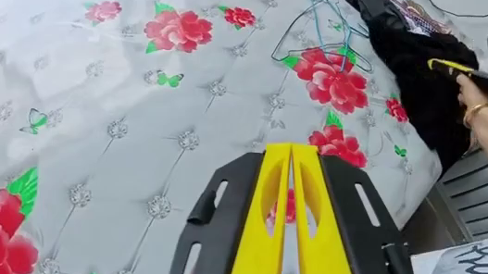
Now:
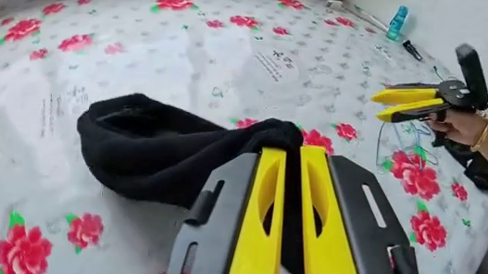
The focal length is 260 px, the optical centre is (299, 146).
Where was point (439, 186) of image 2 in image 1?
[367, 98]
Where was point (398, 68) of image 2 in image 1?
out of view
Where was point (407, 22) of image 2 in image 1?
out of view
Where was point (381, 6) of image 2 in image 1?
out of view
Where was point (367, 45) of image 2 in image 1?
out of view
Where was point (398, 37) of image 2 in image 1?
out of view
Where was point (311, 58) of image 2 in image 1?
out of view
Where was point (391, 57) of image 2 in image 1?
out of view
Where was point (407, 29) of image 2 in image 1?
out of view
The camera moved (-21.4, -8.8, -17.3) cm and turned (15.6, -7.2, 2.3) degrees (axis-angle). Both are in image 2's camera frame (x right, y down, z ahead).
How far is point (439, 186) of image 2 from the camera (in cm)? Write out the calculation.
Same point in image 1: (367, 98)
Lens distortion: too large to triangulate
Depth ≈ 75.9 cm
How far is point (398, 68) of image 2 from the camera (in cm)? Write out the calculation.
Same point in image 1: out of view, so can't triangulate
Depth ≈ 127.3 cm
